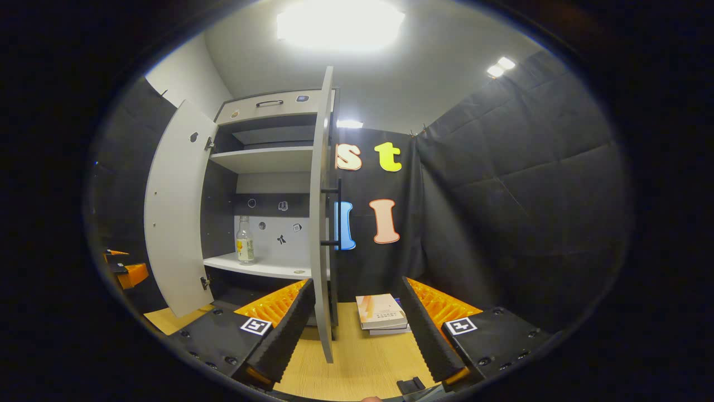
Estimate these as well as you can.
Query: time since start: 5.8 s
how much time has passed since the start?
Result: 5.8 s have passed since the start.
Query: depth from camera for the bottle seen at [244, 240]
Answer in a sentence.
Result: I'd estimate 19.7 inches.
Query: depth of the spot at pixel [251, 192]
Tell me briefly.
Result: Close to 28.3 inches.
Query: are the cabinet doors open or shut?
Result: the cabinet doors are open.
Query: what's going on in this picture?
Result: a fisheye view from a gripper with orange fingers shows an open cabinet on a wooden surface, with dark sheets and colorful letters behind it.
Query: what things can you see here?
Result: there's a cabinet with shelves, a bottle, a small stack of books, some colorful letters, dark sheets, ceiling lights and the gripper's orange fingers.
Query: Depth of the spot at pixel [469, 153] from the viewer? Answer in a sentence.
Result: It's about 30.6 inches away.
